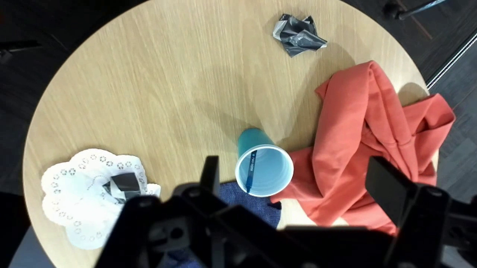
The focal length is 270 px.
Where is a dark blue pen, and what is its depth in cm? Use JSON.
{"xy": [251, 171], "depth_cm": 47.1}
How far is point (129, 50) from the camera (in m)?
0.464
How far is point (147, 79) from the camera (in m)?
0.485
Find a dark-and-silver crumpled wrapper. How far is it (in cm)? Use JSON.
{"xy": [298, 35], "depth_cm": 45.0}
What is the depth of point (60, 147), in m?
0.513
